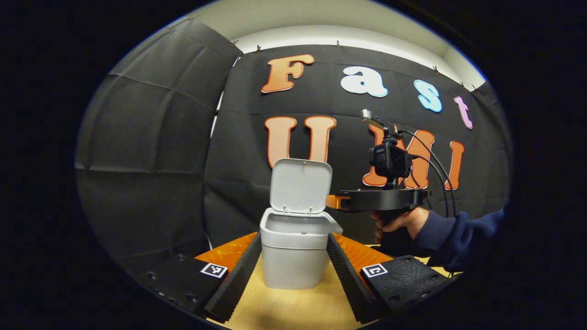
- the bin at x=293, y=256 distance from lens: 0.30 m
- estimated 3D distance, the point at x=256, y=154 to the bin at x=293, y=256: 0.57 m
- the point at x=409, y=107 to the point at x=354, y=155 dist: 0.44 m
